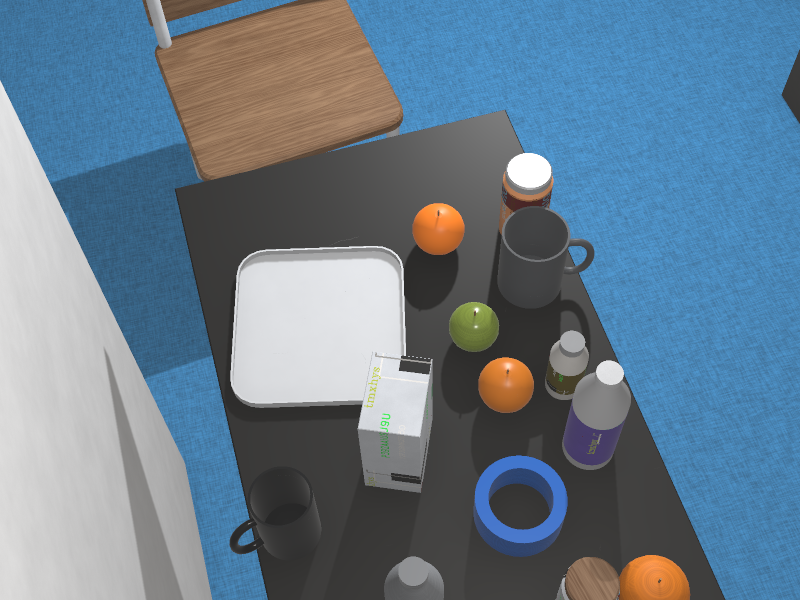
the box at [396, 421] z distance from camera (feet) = 4.0
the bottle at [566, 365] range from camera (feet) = 4.3
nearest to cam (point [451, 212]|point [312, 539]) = point [312, 539]
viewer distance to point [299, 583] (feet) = 4.2
